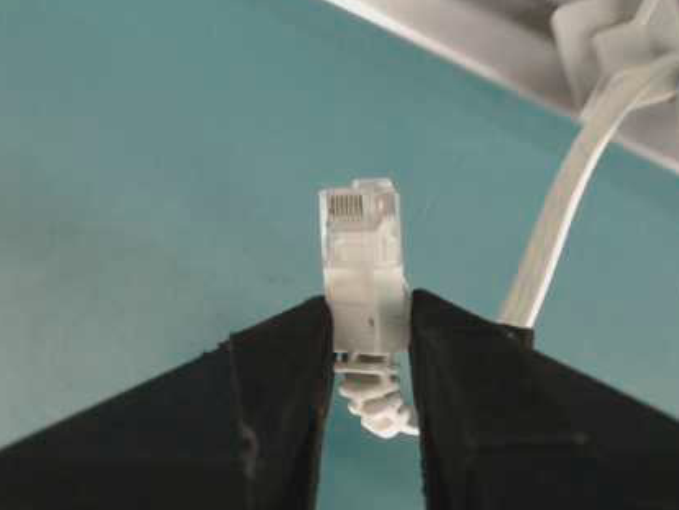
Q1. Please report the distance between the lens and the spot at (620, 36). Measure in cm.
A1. In camera coordinates, the spot at (620, 36) has a depth of 17.6 cm.

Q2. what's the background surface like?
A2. a plain teal surface

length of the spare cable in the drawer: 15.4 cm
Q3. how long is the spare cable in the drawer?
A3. 15.4 cm

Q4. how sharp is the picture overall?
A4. a bit soft and blurry

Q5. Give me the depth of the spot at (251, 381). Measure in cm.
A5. The spot at (251, 381) sits 10.5 cm from the camera.

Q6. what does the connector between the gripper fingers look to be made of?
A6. clear and white plastic

